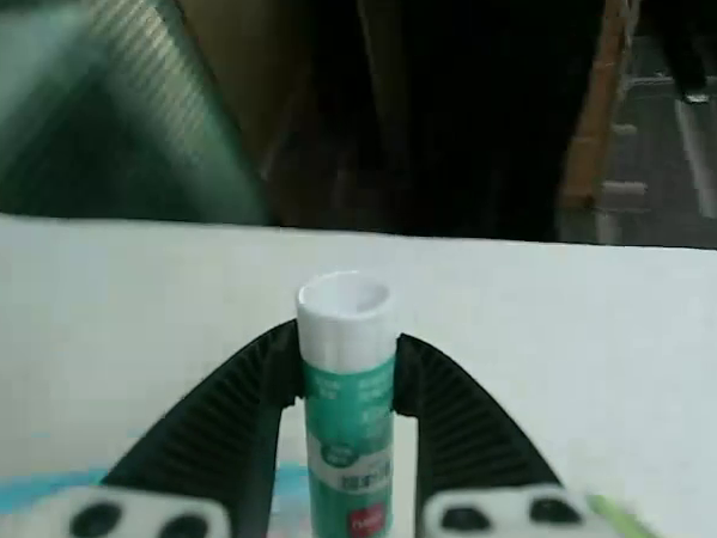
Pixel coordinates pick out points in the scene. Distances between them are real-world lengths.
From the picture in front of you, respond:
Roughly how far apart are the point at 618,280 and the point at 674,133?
5.131 feet

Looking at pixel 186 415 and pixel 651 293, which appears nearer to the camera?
pixel 186 415

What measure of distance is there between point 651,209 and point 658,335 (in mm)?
1302

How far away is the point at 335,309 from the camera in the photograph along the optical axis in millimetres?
122

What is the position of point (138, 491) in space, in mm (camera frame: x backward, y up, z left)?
(-80, -33, 32)

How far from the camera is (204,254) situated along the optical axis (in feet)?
1.722

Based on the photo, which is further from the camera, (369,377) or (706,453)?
(706,453)

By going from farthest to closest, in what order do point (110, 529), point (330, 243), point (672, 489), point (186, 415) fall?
point (330, 243) > point (672, 489) > point (186, 415) > point (110, 529)

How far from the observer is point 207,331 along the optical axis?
1.535ft

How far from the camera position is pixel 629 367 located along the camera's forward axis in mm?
385

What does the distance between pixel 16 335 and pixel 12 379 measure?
48 millimetres

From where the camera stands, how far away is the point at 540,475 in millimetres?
86

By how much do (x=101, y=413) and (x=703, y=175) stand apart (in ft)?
5.618

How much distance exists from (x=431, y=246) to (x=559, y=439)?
195mm

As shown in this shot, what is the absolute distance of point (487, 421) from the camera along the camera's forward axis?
99 millimetres

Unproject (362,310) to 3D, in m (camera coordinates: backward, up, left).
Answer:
(-0.122, -0.009, -0.001)

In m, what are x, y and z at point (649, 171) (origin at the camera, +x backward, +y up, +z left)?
(-1.622, 0.295, -0.879)

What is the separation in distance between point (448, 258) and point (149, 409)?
0.905 feet

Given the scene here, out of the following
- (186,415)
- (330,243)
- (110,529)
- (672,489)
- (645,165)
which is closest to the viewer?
(110,529)

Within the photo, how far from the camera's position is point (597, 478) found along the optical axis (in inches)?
13.52

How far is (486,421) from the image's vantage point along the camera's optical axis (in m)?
0.099

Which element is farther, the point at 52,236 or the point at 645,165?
the point at 645,165

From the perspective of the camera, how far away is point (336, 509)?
13.9 cm
